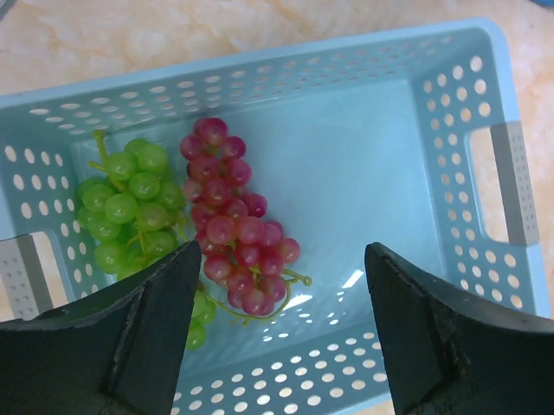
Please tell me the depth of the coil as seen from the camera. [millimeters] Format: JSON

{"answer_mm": null}

Find the distance between pixel column 196, row 36 and the camera. [millimeters] Format: JSON

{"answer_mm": 249}

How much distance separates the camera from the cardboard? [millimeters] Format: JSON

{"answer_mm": null}

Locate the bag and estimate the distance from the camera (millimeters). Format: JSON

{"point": null, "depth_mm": null}

Find the green grapes. Give the pixel, then the depth in millimeters. Format: JSON

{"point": [130, 204], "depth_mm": 208}

Can you see the dark red grapes? Format: JSON

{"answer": true}

From this vantage point, how far off is the light-blue basket at column 460, row 156? [millimeters] Format: JSON

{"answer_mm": 247}

